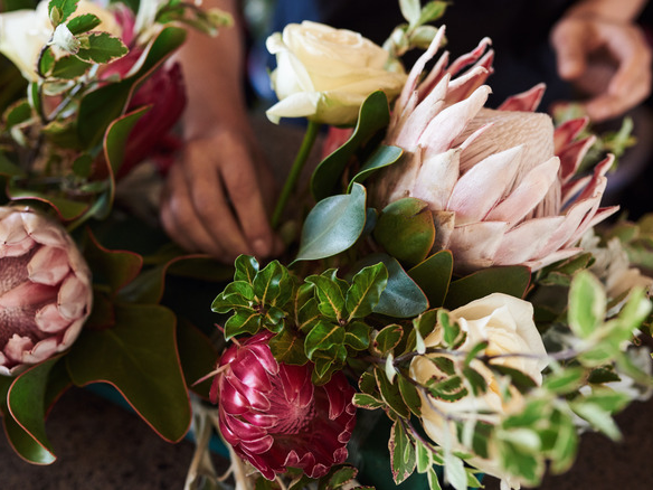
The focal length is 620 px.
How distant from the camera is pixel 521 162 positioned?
1.16 ft

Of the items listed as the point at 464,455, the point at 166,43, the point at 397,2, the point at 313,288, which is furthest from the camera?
the point at 397,2

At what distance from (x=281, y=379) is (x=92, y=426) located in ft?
0.92

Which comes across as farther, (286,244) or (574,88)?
(574,88)

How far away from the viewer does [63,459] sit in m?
0.52

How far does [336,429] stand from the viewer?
0.36 metres

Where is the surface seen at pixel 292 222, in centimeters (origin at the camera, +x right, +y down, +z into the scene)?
(-3, -2, 50)

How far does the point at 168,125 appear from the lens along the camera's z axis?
52 centimetres

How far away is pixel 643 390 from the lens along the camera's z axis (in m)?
0.54

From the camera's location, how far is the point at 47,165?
20.3 inches

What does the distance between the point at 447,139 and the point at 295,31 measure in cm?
14

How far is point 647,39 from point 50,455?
1.95 m

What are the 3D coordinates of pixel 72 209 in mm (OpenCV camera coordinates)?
(-176, -24, 425)

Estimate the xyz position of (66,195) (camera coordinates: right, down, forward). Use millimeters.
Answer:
(-219, -42, 518)

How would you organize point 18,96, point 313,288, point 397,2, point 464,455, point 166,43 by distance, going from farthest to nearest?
point 397,2, point 18,96, point 166,43, point 313,288, point 464,455

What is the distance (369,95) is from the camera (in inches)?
15.0

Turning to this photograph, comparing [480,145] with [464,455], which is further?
[480,145]

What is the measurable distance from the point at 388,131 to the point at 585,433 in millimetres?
356

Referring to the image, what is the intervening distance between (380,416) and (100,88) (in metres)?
0.31

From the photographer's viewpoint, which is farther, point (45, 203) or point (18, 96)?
point (18, 96)

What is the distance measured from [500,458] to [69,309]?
28 cm

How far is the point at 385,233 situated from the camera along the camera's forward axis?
0.37 meters

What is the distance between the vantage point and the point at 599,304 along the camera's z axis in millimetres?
222
